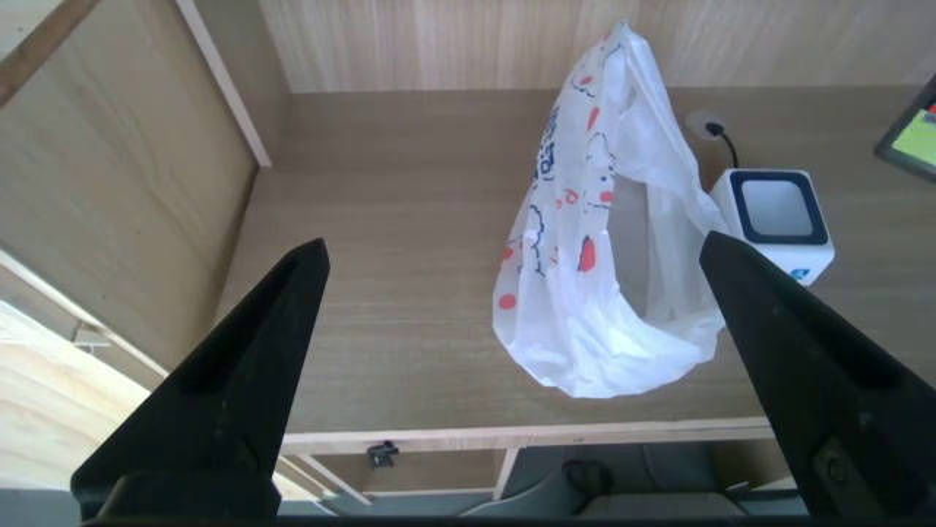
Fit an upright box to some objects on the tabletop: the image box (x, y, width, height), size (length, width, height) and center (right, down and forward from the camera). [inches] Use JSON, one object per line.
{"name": "white plastic bag", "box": [493, 22, 234, 376], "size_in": [13.5, 8.0, 6.4], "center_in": [6.1, -2.0, 18.5]}

